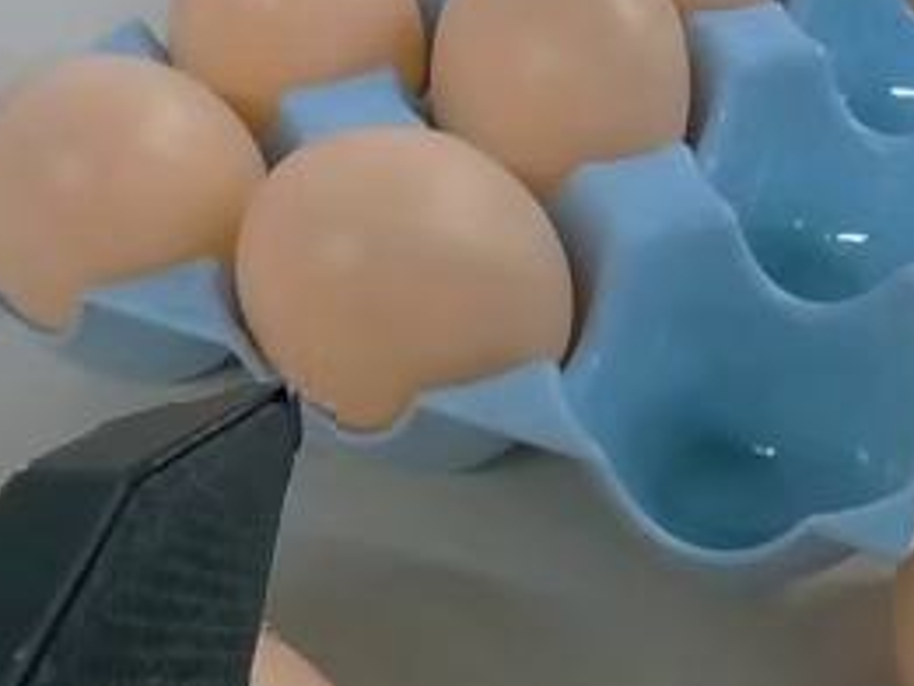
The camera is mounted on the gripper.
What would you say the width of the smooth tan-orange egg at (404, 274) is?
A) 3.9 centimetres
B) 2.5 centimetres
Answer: A
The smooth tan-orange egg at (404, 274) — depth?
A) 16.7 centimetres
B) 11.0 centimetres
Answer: A
